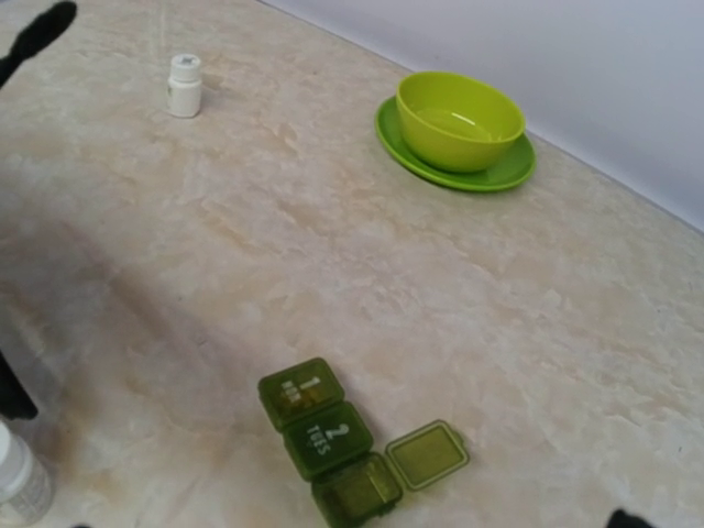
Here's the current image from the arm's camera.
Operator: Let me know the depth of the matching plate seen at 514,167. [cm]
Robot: The camera is 48.7 cm from the matching plate seen at 514,167.
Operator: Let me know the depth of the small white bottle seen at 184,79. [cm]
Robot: The camera is 45.0 cm from the small white bottle seen at 184,79.
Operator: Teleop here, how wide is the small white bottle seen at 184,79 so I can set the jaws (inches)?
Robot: Looks like 1.1 in.
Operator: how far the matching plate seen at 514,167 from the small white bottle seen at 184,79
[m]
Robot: Looks like 0.297 m.
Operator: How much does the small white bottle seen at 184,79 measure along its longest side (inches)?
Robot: Estimated 2.1 in.
